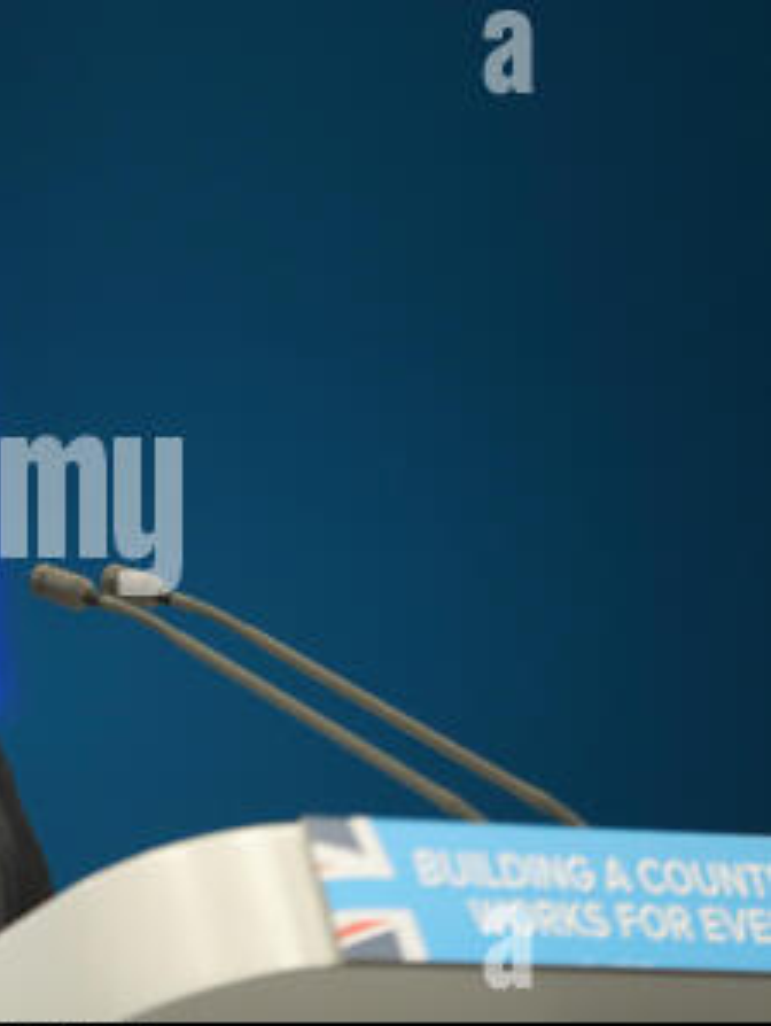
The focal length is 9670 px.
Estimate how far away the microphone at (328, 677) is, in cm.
567.7
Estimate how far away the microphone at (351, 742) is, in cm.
567.5
